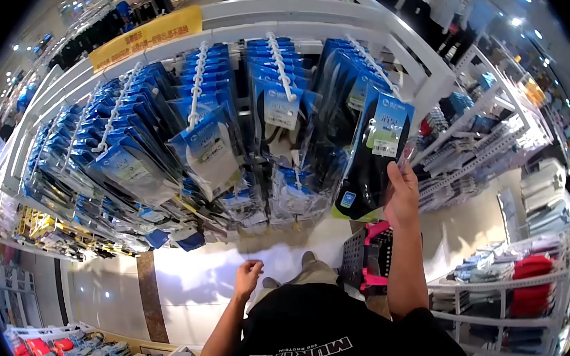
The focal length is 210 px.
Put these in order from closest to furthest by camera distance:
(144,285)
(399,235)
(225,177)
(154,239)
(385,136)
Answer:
1. (385,136)
2. (399,235)
3. (225,177)
4. (154,239)
5. (144,285)

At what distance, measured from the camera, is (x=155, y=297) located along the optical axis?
135.2 cm

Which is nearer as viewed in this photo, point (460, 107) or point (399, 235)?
point (399, 235)

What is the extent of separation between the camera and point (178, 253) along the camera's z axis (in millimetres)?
1481

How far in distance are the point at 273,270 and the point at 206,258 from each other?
55.3 cm

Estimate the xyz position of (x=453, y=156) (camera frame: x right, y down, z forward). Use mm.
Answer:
(1127, -179, 1056)

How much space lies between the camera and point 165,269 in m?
1.47

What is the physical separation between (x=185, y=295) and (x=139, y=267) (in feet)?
1.93

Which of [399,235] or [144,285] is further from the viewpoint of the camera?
[144,285]

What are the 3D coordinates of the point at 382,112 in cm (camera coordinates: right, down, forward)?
(14.6, -10.3, 27.7)

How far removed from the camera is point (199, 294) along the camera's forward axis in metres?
1.35

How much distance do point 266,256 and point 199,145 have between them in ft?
4.62

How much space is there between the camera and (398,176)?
0.30 m

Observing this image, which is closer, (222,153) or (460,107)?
(222,153)

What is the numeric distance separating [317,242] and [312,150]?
48.43 inches

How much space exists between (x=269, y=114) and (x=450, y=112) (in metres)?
1.29

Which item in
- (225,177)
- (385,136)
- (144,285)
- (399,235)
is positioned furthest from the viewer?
(144,285)

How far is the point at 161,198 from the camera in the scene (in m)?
0.42

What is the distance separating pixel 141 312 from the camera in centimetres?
128.2

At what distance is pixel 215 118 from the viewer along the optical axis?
27.8cm

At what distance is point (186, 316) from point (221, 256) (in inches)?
25.23

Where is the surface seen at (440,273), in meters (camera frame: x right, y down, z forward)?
(1.696, 0.999, 1.598)

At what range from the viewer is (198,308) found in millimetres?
1306
